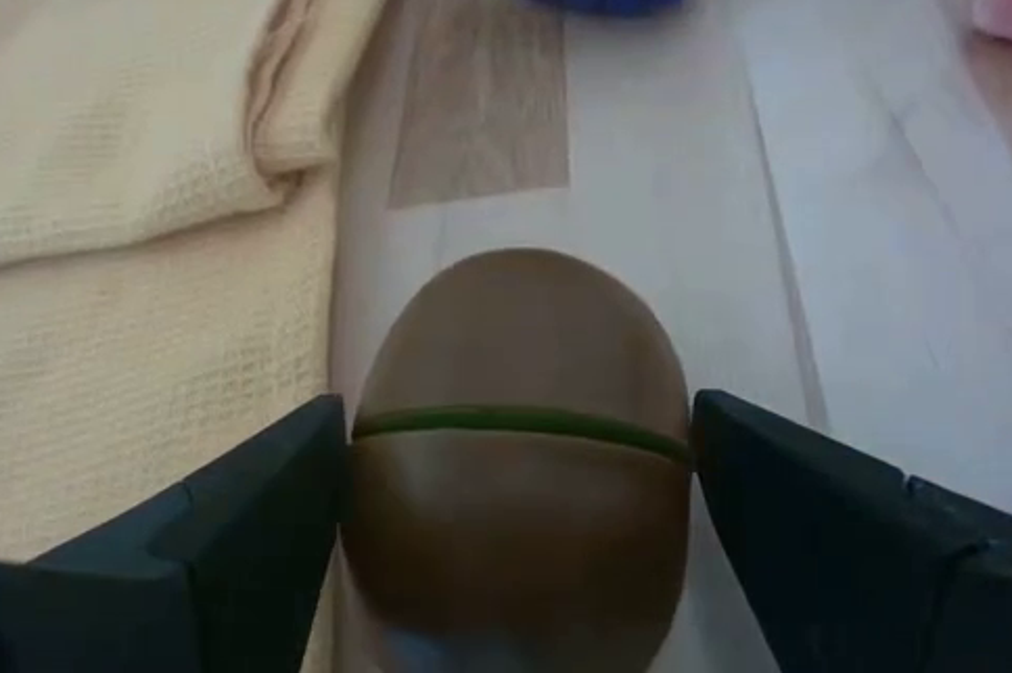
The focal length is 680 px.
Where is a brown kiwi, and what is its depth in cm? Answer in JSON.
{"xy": [515, 452], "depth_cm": 8.0}
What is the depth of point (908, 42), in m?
0.154
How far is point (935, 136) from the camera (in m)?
0.140
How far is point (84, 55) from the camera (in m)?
0.219
